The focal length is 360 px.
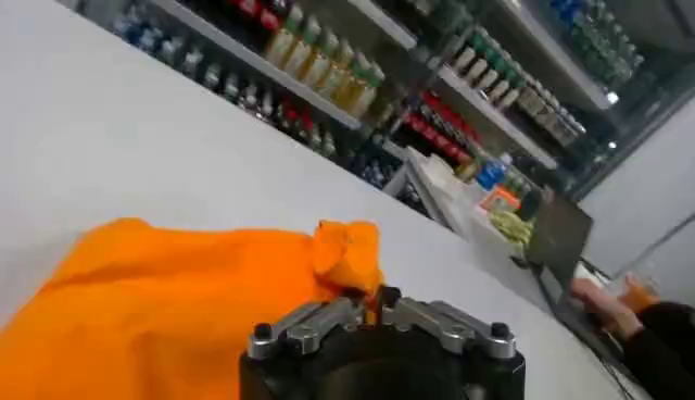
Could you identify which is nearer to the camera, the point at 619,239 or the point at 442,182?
the point at 442,182

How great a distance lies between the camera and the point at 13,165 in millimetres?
262

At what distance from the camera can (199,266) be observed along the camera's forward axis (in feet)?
0.90

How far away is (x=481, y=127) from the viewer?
1.88 m

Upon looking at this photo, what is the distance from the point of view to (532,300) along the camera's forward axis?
82.2cm

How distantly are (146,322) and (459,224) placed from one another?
2.759 feet

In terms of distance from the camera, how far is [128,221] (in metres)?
0.27

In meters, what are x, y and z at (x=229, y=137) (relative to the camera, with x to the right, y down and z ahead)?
(-0.166, -0.093, 0.499)

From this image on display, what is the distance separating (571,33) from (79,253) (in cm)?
180.2

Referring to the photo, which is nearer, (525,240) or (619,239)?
(525,240)

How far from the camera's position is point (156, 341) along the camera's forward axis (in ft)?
0.71

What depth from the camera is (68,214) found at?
0.26m

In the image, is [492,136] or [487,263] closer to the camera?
[487,263]

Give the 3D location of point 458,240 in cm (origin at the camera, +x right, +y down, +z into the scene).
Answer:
(25.2, 8.3, 82.0)

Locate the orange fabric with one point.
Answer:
[345, 253]

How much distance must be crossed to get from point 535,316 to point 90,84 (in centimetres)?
84.8

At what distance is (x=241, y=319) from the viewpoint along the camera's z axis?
0.26 m

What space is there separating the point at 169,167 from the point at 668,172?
3.40 metres
